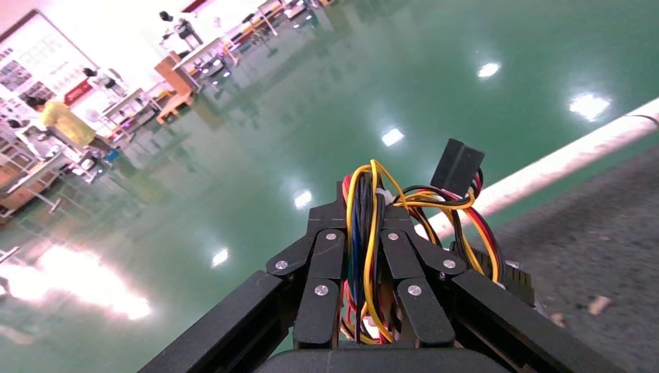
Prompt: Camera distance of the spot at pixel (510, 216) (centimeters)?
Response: 41.0 cm

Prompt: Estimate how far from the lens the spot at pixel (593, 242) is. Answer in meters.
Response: 0.339 m

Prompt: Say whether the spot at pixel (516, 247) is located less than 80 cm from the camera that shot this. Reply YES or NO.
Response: YES

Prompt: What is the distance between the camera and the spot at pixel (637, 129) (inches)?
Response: 12.8 in

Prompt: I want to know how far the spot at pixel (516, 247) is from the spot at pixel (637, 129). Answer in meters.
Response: 0.161 m

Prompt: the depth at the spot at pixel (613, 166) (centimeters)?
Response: 37.6 cm

